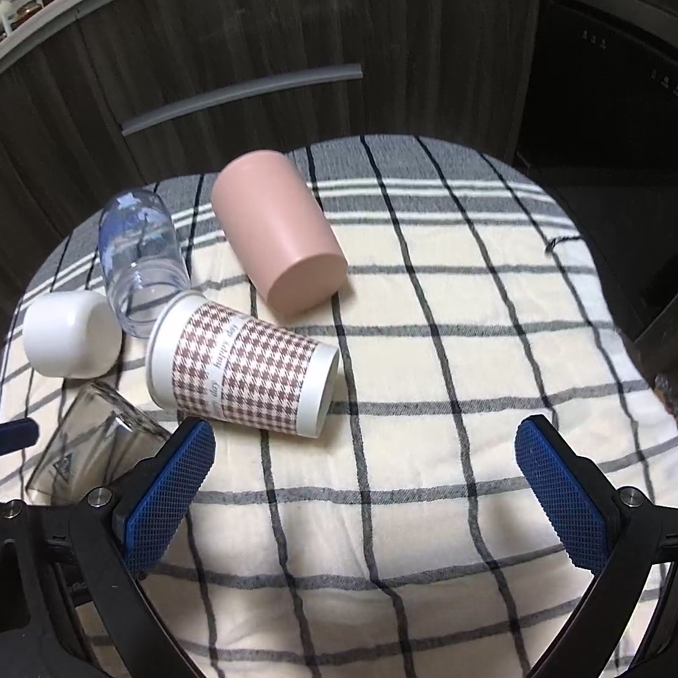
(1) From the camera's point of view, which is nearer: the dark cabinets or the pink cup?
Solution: the pink cup
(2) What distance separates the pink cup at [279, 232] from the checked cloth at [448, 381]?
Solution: 5 inches
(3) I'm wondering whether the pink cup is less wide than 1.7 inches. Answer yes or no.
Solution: no
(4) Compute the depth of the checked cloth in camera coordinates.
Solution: 9 inches
